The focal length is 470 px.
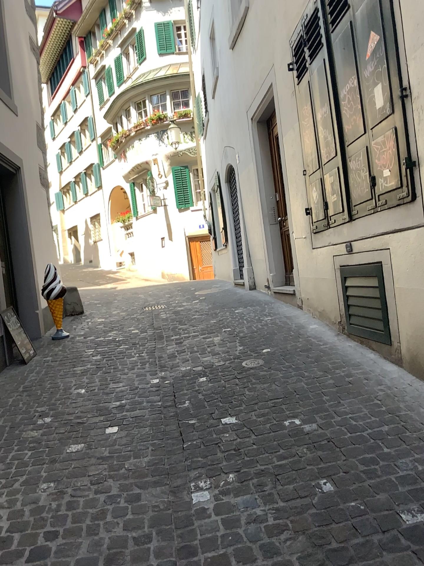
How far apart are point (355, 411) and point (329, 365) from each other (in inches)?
35.4

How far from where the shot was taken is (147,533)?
6.65 feet

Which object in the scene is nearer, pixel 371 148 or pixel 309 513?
pixel 309 513

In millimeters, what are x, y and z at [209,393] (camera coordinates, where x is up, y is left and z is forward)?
(-828, 23, 3488)

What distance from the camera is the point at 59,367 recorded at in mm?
4602

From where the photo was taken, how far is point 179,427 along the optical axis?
3.02 meters

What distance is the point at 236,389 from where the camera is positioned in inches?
138

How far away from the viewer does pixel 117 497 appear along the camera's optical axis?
231cm

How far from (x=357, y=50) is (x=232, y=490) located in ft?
9.92

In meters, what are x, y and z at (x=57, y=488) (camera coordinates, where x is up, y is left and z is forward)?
(-1.07, 0.80, 2.44)

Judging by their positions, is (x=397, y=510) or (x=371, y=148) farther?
(x=371, y=148)

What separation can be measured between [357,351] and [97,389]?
2209 mm

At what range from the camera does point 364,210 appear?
3646 mm

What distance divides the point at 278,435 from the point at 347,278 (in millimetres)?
1961

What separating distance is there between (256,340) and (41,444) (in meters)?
2.36

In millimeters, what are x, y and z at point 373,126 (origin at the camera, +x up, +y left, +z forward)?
(1108, -1145, 3373)

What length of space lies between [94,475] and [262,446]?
922mm

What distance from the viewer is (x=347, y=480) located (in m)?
2.21

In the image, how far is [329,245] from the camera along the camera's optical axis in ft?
15.0

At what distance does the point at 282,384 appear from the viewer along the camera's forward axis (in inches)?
136
